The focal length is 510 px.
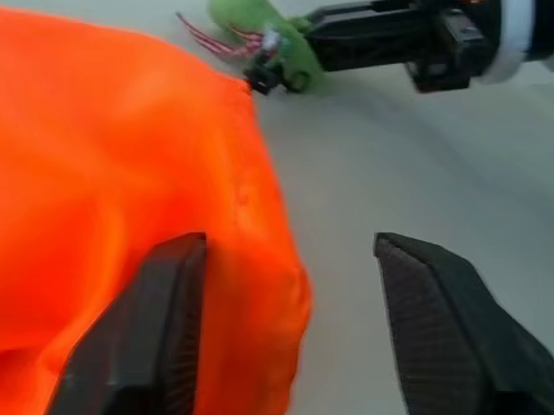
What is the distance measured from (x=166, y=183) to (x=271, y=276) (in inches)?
1.48

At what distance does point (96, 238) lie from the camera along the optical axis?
10.6cm

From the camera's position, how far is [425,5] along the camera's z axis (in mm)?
242

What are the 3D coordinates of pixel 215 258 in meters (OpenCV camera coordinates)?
(-0.013, 0.010, 0.101)

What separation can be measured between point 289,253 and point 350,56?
0.180 m

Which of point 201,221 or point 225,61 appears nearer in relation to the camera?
point 201,221

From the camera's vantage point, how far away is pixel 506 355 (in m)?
0.066

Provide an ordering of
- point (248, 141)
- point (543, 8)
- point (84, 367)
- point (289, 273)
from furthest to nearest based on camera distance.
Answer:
point (543, 8), point (248, 141), point (289, 273), point (84, 367)

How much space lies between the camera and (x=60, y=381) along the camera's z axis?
0.062 meters

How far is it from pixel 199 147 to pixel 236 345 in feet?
0.157

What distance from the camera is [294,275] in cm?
10.0

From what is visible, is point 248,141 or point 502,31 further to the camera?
point 502,31

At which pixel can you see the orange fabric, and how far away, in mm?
(31,193), 95 mm

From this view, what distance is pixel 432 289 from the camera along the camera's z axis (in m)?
0.079

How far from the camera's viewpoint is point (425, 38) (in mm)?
250

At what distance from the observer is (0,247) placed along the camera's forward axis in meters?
0.089

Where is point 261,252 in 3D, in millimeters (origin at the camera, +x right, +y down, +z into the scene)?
(-3, 9, 99)

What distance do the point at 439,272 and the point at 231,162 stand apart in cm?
5.3
